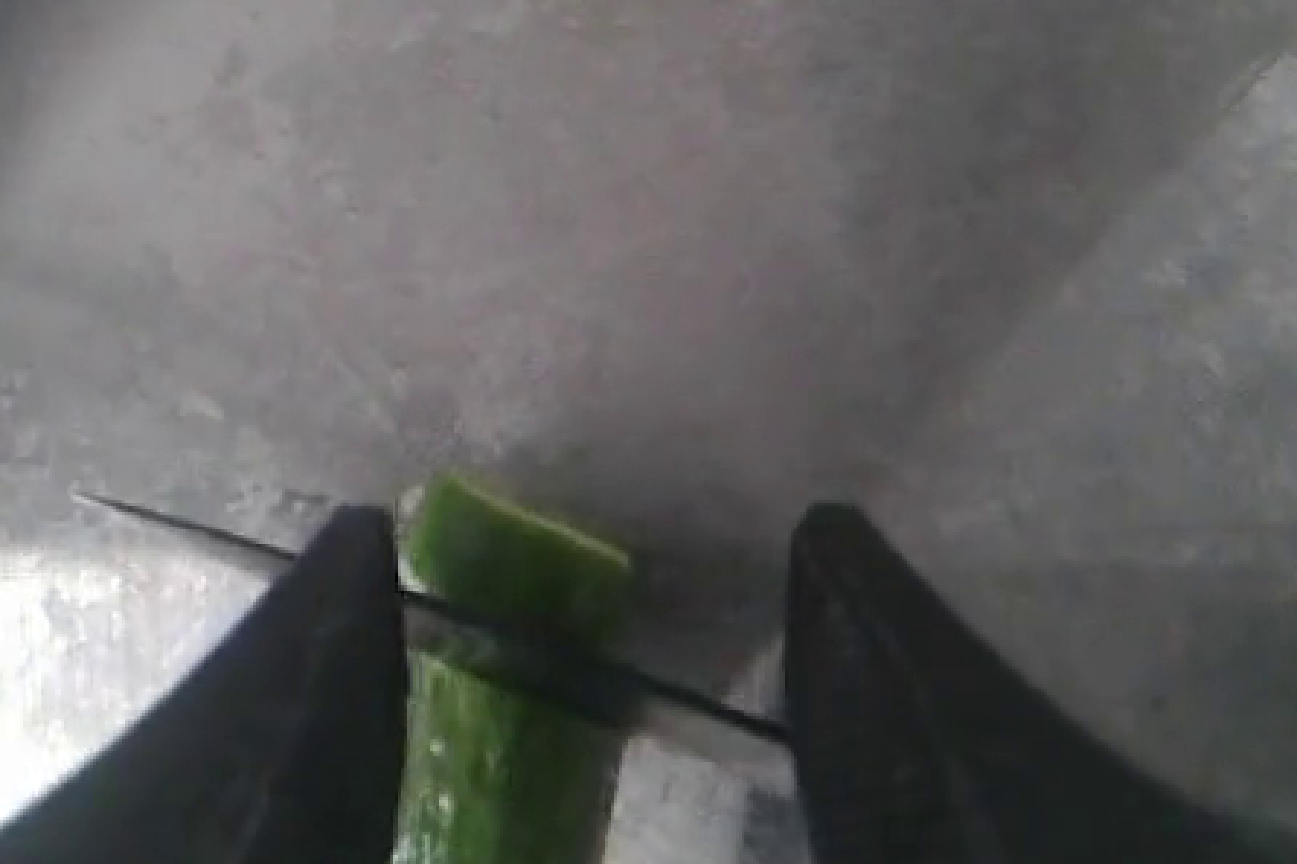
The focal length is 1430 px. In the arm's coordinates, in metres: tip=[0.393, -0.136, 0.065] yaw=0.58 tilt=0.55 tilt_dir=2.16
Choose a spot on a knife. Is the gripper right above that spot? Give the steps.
Knife: pixel (740, 754)
Spot straight below the gripper: (595, 605)
Offset right in the image ≈ 0.016 m
Offset up in the image ≈ -0.018 m
Image right, in the arm's axes = (cos(yaw), sin(yaw)) = (cos(0.58), sin(0.58)) = (0.836, 0.548)
Image up, in the arm's axes = (-sin(yaw), cos(yaw)) = (-0.548, 0.836)
Move = offset right × image right + offset up × image up = 0.016 × (0.836, 0.548) + (-0.018) × (-0.548, 0.836) = (0.023, -0.006) m
New position = tip + move = (0.393, -0.136) + (0.023, -0.006) = (0.416, -0.142) m
Length of the move = √(0.023² + (-0.006)²) = 0.024 m
Lined up (within 0.02 m)? 0.024 ≥ 0.02, so no
